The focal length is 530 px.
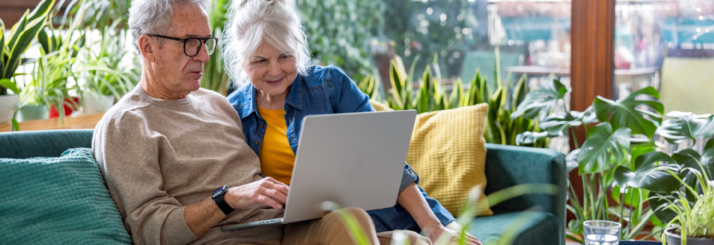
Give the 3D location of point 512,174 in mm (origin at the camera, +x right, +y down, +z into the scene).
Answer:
(617, 207, 2107)

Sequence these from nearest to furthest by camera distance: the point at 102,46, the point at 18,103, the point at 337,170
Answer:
the point at 337,170
the point at 18,103
the point at 102,46

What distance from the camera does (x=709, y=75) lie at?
2.68m

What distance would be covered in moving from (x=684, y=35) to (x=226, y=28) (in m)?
2.33

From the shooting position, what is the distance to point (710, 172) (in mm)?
1927

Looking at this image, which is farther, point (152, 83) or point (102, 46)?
point (102, 46)

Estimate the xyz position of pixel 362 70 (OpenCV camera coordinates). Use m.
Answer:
(0.04, -0.38, 3.88)

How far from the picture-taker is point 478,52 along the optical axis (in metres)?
3.42

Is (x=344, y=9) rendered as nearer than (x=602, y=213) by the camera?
No

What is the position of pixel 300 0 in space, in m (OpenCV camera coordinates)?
(-0.41, -0.89, 3.86)

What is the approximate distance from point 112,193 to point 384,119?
708 millimetres

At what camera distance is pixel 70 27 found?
221 cm

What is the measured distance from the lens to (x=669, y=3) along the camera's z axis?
2.74 m

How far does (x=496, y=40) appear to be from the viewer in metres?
3.33

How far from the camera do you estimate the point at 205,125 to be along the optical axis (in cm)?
148

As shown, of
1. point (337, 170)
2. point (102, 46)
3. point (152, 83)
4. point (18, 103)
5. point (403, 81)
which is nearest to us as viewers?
point (337, 170)

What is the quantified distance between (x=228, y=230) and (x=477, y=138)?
3.68 ft

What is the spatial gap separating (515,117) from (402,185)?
1.07m

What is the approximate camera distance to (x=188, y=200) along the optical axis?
1.37 metres

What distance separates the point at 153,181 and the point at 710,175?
189 centimetres

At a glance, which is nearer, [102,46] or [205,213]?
[205,213]

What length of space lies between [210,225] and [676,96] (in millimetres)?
2537

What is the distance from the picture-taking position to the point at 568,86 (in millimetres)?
2971
